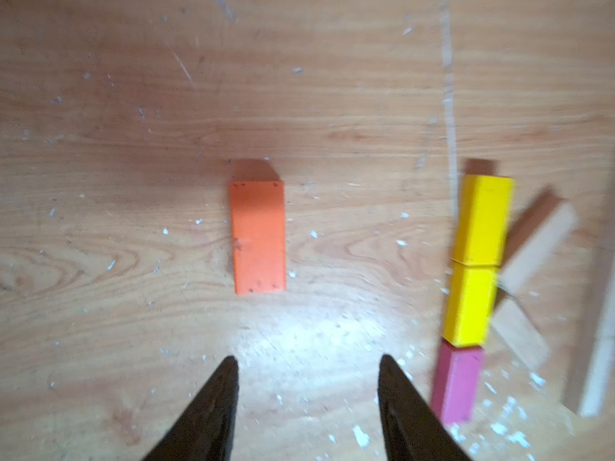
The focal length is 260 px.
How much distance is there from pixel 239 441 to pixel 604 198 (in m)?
0.351

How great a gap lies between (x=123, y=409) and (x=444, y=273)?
0.232m

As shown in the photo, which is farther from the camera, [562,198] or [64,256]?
[562,198]

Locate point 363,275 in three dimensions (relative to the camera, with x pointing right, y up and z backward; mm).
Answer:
(39, -29, -183)

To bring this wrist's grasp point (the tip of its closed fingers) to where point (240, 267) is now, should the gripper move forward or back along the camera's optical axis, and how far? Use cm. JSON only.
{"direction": "forward", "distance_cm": 5.0}

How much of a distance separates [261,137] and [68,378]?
0.170m

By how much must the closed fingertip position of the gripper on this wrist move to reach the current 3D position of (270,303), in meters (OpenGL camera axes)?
(-0.025, 0.003, -0.073)

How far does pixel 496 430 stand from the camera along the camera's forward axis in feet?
0.813

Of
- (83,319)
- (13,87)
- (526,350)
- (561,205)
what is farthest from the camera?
(526,350)

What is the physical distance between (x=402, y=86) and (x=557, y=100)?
135mm

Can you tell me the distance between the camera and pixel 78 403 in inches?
6.06

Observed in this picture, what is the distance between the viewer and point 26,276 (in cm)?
13.6

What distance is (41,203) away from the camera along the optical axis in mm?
131

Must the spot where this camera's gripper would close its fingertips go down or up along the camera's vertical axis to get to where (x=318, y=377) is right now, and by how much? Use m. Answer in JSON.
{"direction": "down", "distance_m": 0.051}

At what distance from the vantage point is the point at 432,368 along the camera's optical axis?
214 mm

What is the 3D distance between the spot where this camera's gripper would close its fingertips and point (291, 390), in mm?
107

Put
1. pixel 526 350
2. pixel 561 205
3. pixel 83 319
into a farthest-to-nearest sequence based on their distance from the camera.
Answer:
1. pixel 526 350
2. pixel 561 205
3. pixel 83 319

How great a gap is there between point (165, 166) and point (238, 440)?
0.581ft

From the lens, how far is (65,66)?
0.123 metres

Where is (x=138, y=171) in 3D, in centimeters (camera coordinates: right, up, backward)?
(-9.1, 3.0, -13.8)

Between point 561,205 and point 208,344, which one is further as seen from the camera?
point 561,205

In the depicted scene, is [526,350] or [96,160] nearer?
[96,160]

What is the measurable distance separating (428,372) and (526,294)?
0.108 m

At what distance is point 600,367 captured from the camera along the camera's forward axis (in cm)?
24.5

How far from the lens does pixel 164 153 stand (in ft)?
0.459

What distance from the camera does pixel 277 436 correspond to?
19.0cm

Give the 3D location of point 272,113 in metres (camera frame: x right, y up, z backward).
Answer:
(-0.020, 0.064, -0.149)
